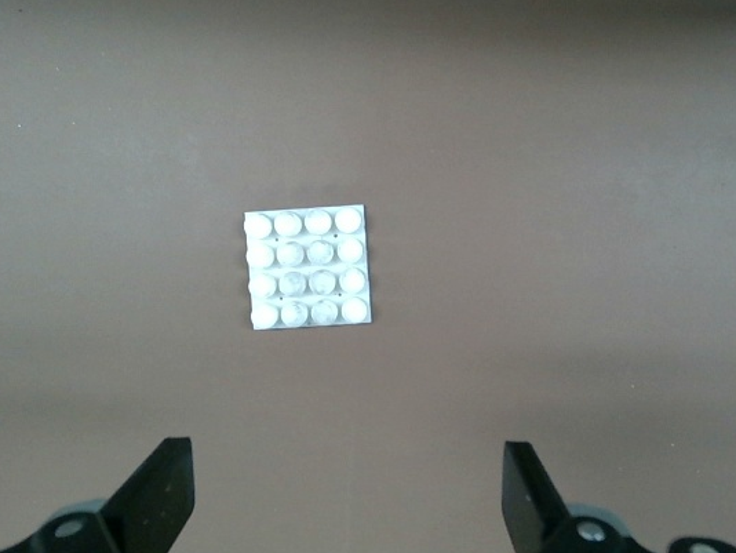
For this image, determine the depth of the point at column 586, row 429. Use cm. roughly 57.9 cm
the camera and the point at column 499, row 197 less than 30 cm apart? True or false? false
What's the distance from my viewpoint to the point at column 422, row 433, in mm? roughly 588 mm
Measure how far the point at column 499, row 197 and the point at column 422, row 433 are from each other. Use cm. roughly 27.0 cm
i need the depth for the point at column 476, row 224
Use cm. roughly 57.1 cm
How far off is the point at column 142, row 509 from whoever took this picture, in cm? roughly 12.3 cm
